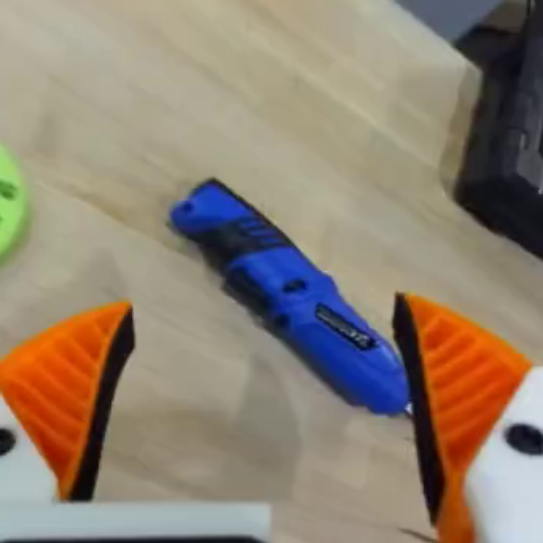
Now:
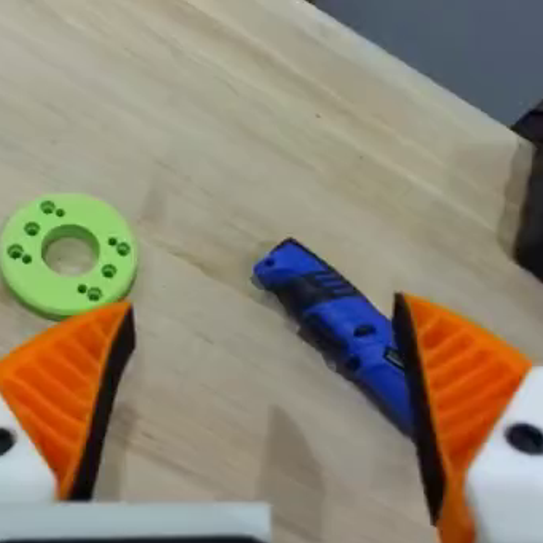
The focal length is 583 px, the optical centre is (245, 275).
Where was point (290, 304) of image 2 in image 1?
[212, 255]
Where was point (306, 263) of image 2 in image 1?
[231, 209]
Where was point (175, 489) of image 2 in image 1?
hidden
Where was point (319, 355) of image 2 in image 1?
[243, 311]
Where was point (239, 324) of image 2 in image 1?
[153, 277]
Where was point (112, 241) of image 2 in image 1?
out of view
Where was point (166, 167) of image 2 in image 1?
[63, 88]
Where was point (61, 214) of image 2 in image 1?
out of view
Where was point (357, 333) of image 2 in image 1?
[287, 289]
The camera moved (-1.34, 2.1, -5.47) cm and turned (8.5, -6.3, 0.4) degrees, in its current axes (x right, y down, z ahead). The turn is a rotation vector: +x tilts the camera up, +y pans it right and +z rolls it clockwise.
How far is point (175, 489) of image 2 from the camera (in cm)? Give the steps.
Same point in image 1: hidden, so can't triangulate
Depth ≈ 37.4 cm
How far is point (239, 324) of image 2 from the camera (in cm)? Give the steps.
Same point in image 1: (153, 277)
Lens distortion: small
Without the rotation = (153, 277) rotated by (-8.5, 6.3, -0.4) degrees = (218, 364)
Shift in y = 364 - 324 = 40 px
Pixels from centre = 364 - 275 = 89 px
Depth = (focal length * move down - pixels from centre * move ahead) / shift = (583 * 2.1 - 89 * (-5.47)) / 40 = (1224.3 - (-486.83)) / 40 = 1711.13 / 40 = 42.8 cm
